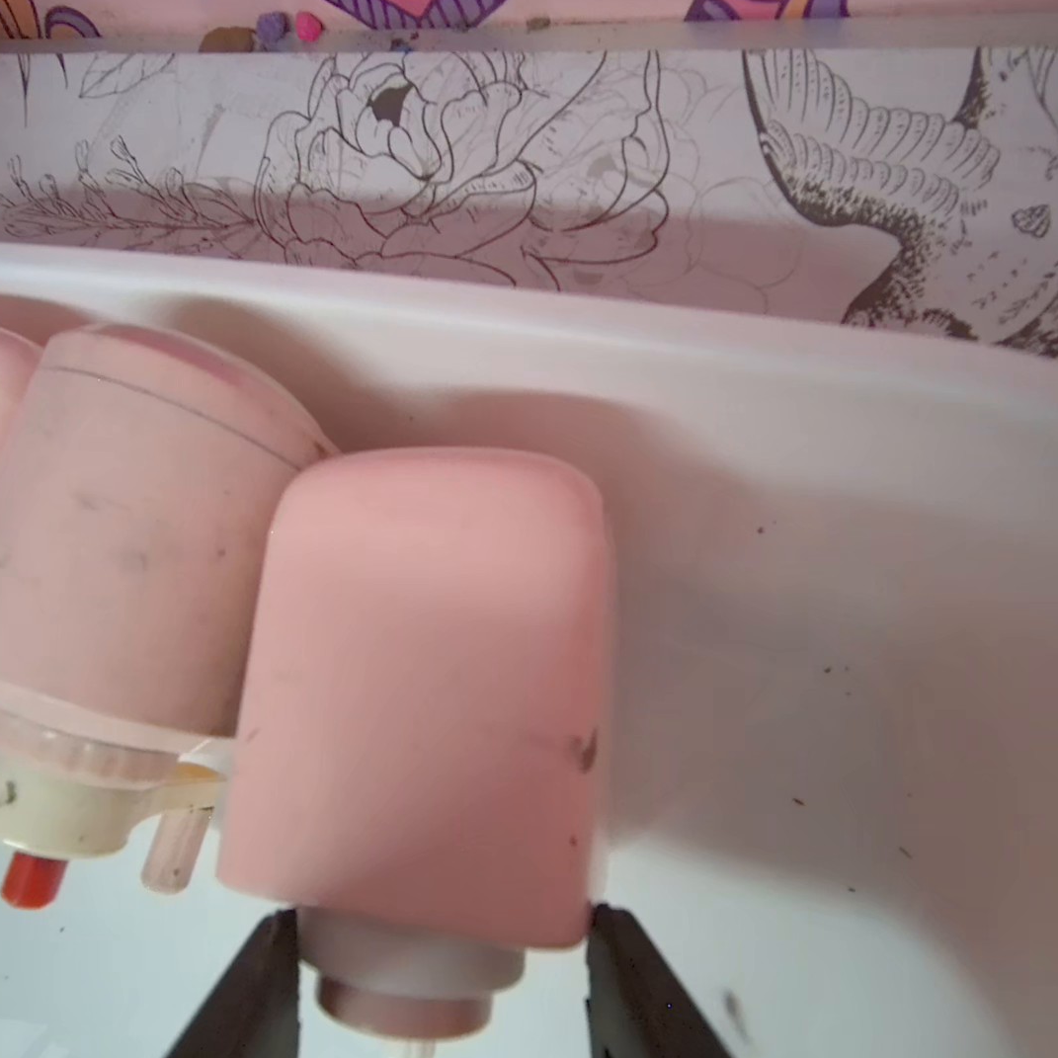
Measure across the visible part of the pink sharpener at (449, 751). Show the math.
Physical size ~ 4.7 cm
Opposite edges: (237, 723), (600, 771)
Size in the image = sqrt((600 - 237)**2 + (771 - 723)**2) = 366 px
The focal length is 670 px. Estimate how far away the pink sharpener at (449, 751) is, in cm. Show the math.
Distance from the camera = focal length * physical size / size in the image = 670 * 4.7 / 366 = 8.6 cm
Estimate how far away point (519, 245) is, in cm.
20.1
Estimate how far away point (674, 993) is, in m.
0.076
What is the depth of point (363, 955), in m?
0.080
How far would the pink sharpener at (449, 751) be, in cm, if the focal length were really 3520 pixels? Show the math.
Distance from the camera = focal length * physical size / size in the image = 3520 * 4.7 / 366 = 45.2 cm
